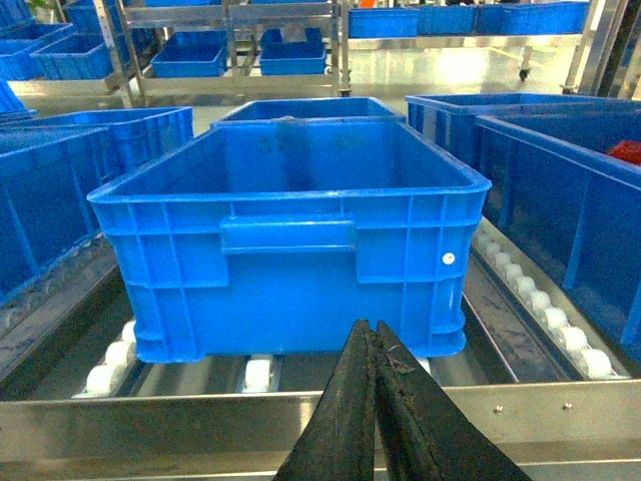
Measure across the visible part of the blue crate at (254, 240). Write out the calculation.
True span ≈ 28.8 cm
Opposite edges: (112, 244), (471, 235)
Apparent span = √((471 − 112)² + (244 − 235)²) = 359 px
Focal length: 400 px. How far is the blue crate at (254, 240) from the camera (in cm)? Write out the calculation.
Depth = focal length × true span / apparent span = 400 × 28.8 / 359 = 32.1 cm
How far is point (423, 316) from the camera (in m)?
0.350
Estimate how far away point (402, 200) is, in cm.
30.1
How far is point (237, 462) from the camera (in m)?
0.329
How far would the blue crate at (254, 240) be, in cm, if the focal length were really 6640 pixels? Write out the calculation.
Depth = focal length × true span / apparent span = 6640 × 28.8 / 359 = 532.7 cm
